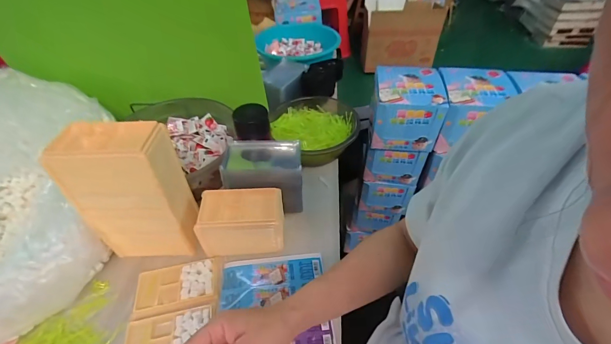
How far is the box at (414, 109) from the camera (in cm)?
70.6
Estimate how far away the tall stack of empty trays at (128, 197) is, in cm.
47.9
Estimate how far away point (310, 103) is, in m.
0.671
